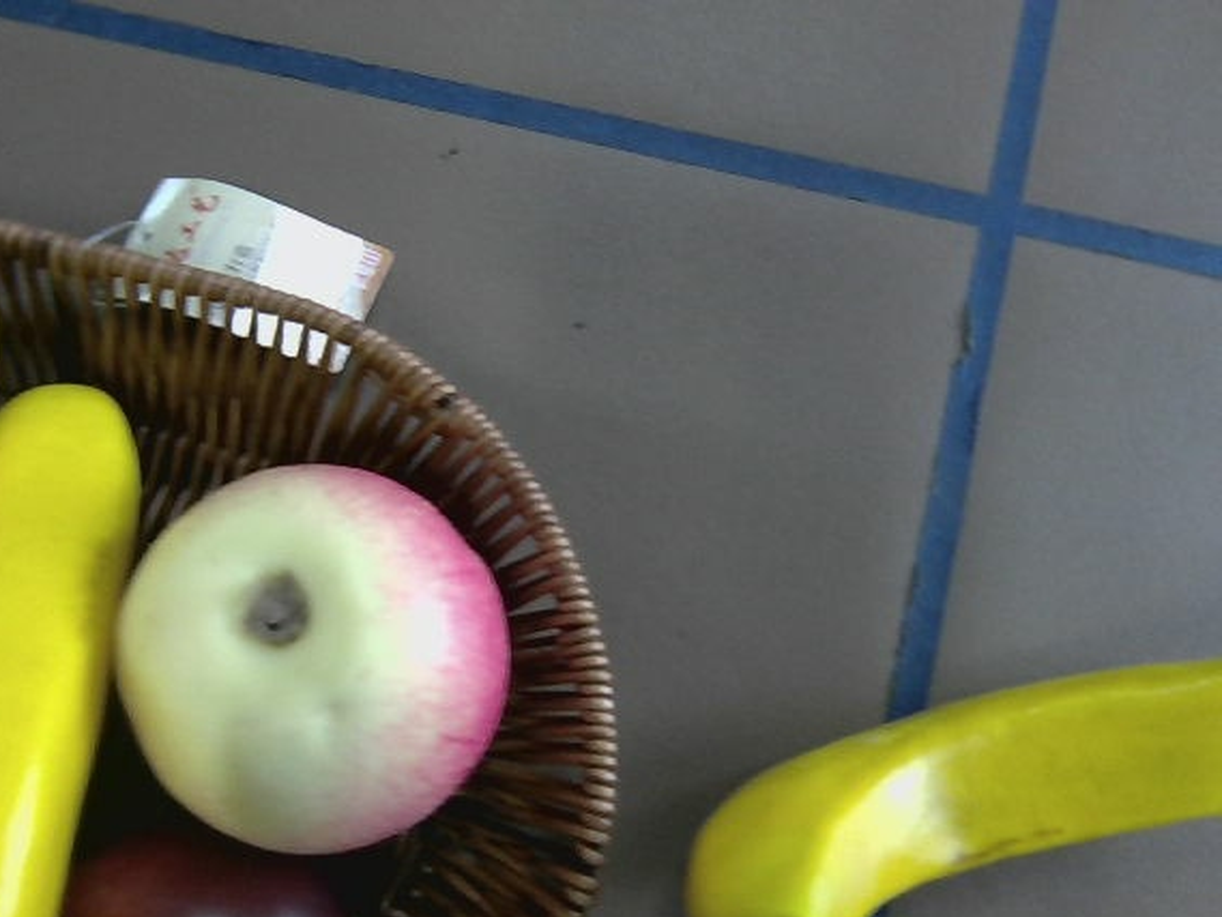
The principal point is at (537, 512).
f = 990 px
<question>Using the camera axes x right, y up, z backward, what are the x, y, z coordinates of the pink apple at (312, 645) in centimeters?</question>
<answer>(-4.0, -2.4, -17.6)</answer>
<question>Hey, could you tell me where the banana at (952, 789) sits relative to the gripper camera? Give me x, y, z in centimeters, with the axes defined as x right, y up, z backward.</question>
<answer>(9.3, -6.2, -22.2)</answer>
